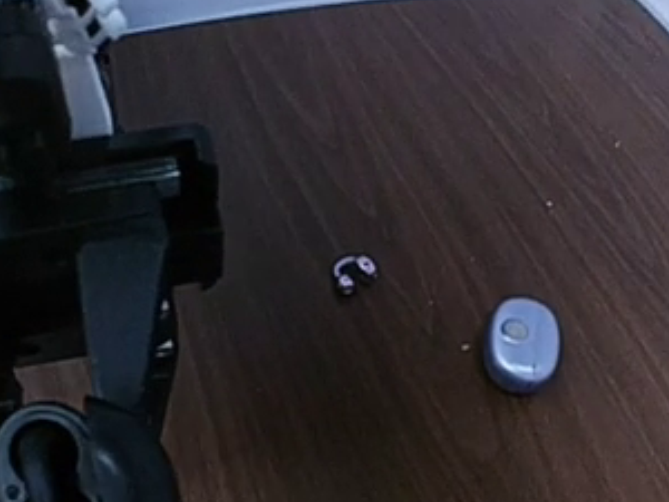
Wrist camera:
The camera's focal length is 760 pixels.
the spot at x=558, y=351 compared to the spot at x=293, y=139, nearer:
The spot at x=558, y=351.
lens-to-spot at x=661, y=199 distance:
0.582 m.
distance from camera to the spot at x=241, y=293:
0.477 m.
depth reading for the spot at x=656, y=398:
0.466 m.
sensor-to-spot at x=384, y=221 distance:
0.529 m.
